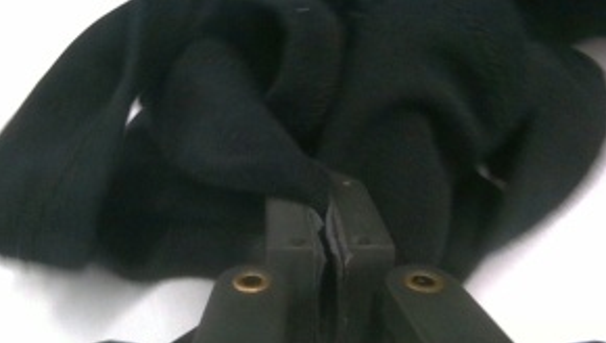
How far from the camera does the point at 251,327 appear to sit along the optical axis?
0.061m

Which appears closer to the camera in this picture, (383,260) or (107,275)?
(383,260)

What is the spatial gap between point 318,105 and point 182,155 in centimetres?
4.3

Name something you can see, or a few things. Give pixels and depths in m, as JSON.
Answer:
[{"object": "black cloth", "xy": [243, 109], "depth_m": 0.124}]

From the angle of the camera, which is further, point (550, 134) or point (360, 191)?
point (550, 134)

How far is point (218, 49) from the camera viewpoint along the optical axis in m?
0.144

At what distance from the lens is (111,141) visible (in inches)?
4.89

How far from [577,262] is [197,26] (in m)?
0.169

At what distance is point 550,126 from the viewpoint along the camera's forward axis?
0.158 m

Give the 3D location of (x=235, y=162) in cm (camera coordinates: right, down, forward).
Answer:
(-1.7, -0.2, 11.0)

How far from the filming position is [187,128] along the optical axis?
125 mm

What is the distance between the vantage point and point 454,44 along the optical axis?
0.137 metres

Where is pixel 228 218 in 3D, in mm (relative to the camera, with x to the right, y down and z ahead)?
(-22, 14, 130)

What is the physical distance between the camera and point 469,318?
0.211 feet

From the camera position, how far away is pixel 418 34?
0.138m

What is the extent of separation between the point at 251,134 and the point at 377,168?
3.7 centimetres

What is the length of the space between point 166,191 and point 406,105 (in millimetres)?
74

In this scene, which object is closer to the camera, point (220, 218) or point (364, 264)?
point (364, 264)
